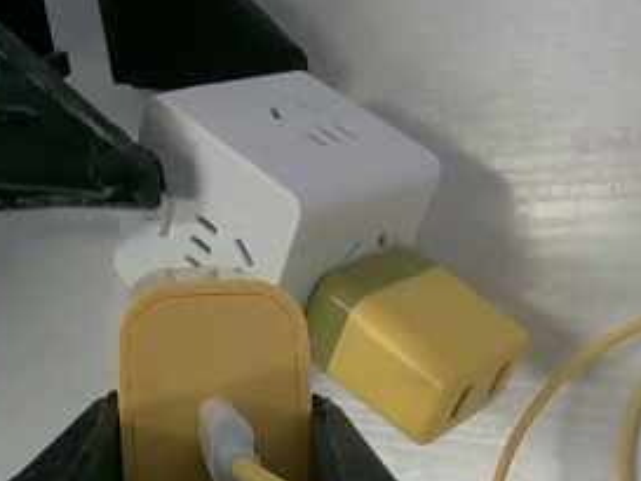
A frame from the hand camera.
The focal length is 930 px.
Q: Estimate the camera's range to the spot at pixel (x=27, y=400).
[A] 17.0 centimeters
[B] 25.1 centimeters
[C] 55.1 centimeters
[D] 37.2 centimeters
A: D
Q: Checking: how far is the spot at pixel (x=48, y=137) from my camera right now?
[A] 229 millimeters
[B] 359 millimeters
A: A
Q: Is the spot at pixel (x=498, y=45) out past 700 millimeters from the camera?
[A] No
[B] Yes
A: A
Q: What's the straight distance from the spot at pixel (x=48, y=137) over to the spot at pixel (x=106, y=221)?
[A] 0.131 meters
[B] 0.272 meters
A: A
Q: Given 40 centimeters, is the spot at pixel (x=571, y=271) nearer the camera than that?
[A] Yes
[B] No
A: A
